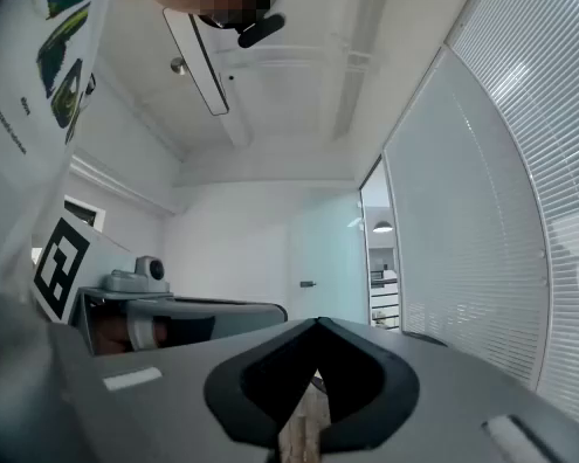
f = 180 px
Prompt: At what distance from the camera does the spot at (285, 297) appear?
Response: 2.19m.

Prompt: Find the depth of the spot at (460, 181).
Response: 0.60m.

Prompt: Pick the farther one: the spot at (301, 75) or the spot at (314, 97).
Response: The spot at (314, 97).

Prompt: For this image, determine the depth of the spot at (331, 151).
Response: 2.55m.

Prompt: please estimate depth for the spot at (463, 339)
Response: 0.53m.

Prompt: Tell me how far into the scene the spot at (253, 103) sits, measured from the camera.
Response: 2.12m.

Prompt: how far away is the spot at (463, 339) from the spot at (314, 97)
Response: 2.82m.

